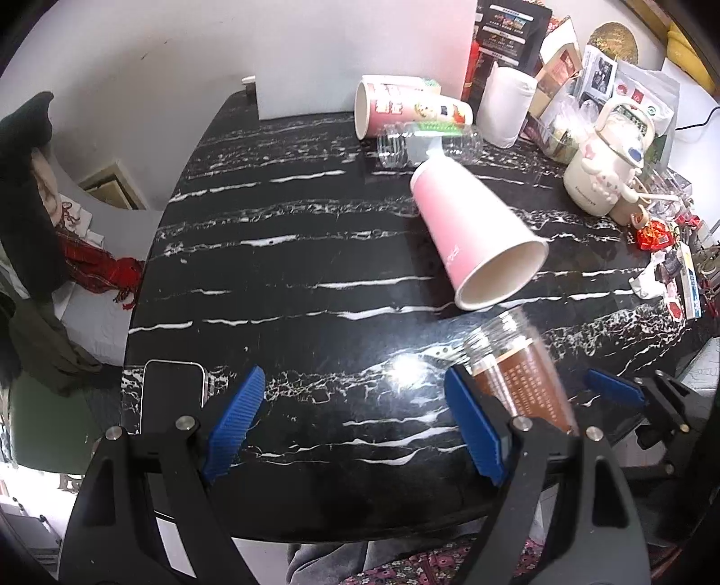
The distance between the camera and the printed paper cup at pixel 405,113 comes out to 0.306 metres.
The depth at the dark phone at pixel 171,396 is 0.185 metres.
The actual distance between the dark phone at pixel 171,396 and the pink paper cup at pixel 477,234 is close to 0.279 metres.
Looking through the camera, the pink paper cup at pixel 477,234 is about 0.183 metres away.
